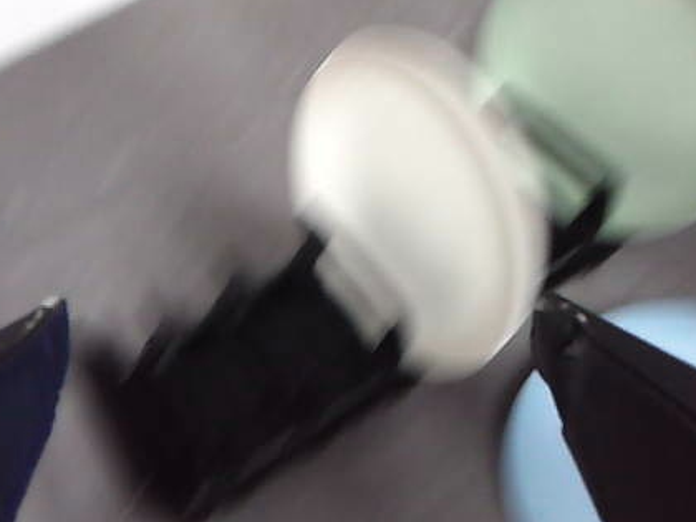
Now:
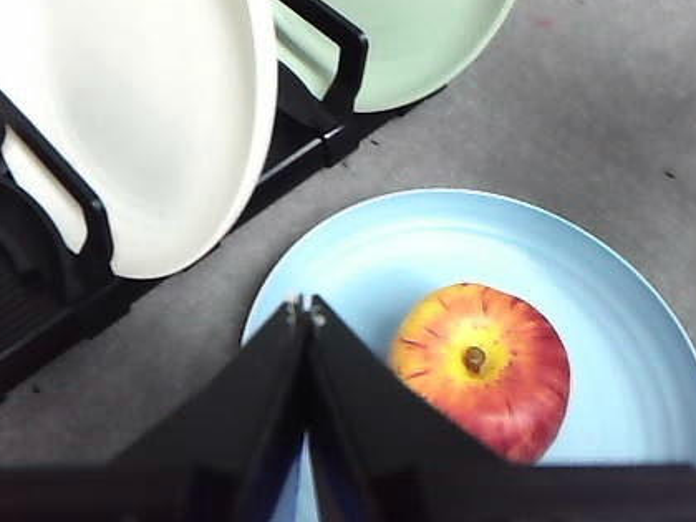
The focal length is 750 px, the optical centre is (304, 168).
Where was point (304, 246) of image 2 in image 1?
hidden
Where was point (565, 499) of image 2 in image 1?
on the gripper
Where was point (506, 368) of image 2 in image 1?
out of view
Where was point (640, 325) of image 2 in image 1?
out of view
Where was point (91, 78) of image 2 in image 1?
[379, 218]
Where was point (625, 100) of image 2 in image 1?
out of view
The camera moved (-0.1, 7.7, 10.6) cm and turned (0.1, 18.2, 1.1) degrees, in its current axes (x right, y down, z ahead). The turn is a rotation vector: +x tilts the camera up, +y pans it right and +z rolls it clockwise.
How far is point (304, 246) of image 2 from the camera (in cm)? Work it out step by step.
Match in image 1: hidden, so can't triangulate
Depth ≈ 35.7 cm
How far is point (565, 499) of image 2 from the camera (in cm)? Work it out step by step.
Match in image 1: it moves with the camera, so can't triangulate
Depth ≈ 5.4 cm
